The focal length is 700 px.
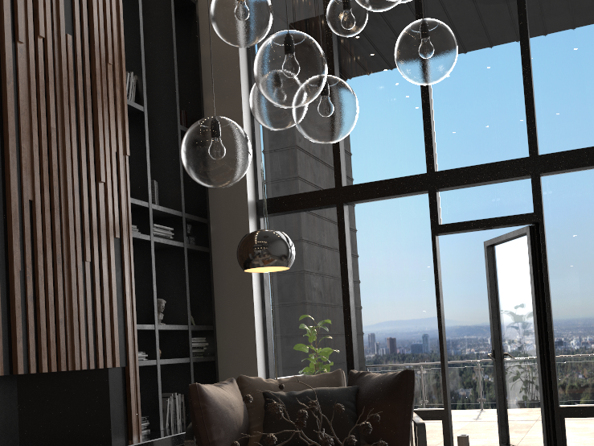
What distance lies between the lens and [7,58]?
4489 mm

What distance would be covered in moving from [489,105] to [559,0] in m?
0.98

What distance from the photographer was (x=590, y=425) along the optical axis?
17.9 ft

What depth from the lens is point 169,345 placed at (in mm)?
6295

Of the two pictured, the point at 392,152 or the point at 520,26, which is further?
the point at 392,152

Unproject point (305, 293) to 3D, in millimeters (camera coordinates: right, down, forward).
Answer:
(76, 669, 6650)

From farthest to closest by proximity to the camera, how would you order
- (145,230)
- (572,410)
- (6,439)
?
(145,230) → (572,410) → (6,439)

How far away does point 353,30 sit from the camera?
9.48 ft

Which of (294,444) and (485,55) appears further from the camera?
(485,55)

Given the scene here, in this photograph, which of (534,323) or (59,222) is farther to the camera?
(534,323)

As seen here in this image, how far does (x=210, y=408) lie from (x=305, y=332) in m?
2.57

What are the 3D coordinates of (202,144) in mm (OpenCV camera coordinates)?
(-305, -248, 2315)

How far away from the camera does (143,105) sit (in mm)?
6120

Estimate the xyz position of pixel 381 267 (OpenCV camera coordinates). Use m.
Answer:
(0.77, 0.41, 6.38)

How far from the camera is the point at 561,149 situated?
233 inches

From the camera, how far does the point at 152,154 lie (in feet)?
21.8

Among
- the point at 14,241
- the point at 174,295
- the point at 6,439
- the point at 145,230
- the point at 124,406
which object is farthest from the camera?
the point at 174,295

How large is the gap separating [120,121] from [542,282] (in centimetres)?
362

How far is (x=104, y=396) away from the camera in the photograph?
491cm

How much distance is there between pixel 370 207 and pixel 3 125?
327 centimetres

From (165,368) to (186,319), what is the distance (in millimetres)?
494

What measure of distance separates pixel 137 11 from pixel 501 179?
339 centimetres

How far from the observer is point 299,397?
4.54m
